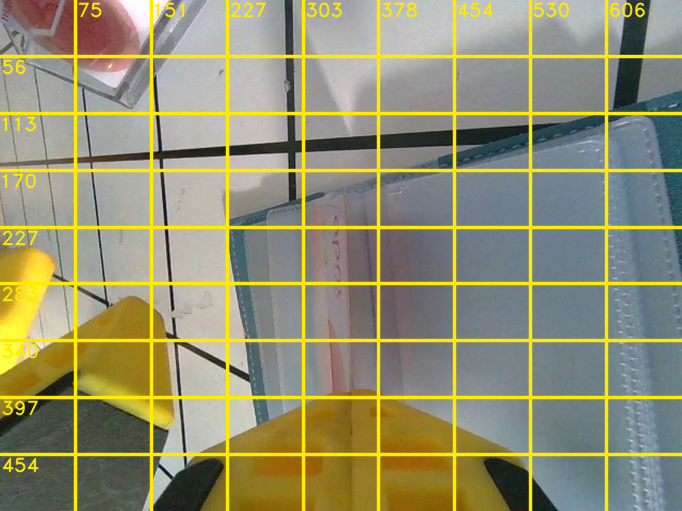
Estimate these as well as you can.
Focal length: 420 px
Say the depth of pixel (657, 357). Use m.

0.083

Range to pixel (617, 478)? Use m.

0.091

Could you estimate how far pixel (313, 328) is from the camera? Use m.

0.143

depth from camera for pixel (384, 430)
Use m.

0.072

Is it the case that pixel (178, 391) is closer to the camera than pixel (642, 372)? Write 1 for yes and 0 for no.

0

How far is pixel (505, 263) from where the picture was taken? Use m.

0.100

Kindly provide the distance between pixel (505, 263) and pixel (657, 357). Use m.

0.035

